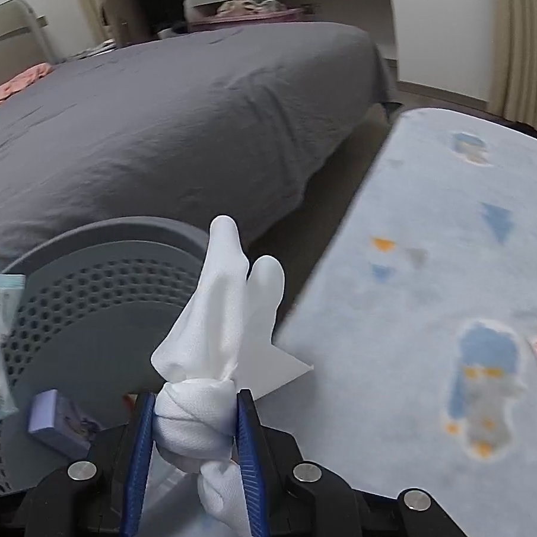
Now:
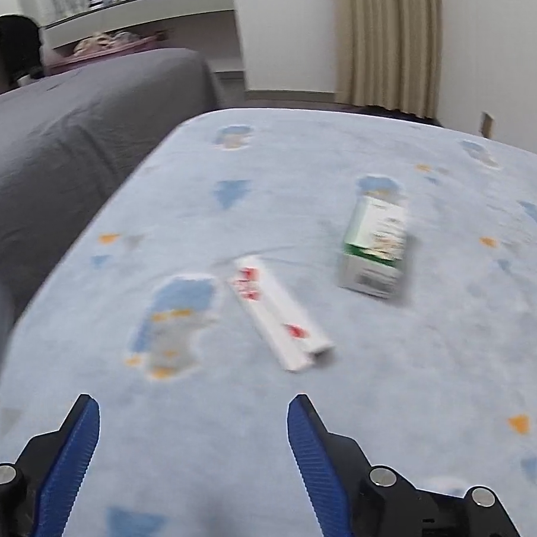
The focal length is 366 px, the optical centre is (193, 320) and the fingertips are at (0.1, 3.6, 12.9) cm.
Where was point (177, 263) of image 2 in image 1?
[474, 303]
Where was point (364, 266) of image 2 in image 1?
out of view
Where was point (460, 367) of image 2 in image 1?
out of view
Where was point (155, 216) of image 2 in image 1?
[429, 230]
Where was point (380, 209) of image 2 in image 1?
out of view
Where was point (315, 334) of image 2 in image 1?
out of view
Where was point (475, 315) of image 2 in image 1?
out of view
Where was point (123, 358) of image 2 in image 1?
[441, 421]
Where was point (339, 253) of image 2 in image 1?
out of view
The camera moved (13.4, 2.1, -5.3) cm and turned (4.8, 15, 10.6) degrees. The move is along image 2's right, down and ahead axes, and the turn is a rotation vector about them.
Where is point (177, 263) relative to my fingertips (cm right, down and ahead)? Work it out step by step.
Same point in image 1: (474, 303)
Lens distortion: too large to triangulate
Depth by eye ≈ 27.4 cm
Right of the camera = (x - centre x) · depth / focal length = (177 - 193) · 27.4 / 366 = -1.2 cm
Down from the camera = (y - centre y) · depth / focal length = (263 - 320) · 27.4 / 366 = -4.3 cm
From the fingertips = (right, down, depth) - fingertips = (-1.2, -4.3, 27.4) - (0.1, 3.6, 12.9) = (-1.3, -7.9, 14.5) cm
Between the fingers? no
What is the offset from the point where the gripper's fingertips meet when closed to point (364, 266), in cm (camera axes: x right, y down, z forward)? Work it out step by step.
Same point in image 1: out of view, so can't triangulate
Depth by eye ≈ 21.0 cm
Right of the camera ≈ 10.7 cm
Down from the camera ≈ -3.3 cm
From the fingertips = (right, down, depth) - fingertips = (10.7, -3.3, 21.0) - (0.1, 3.6, 12.9) = (10.6, -6.9, 8.1) cm
Between the fingers? no
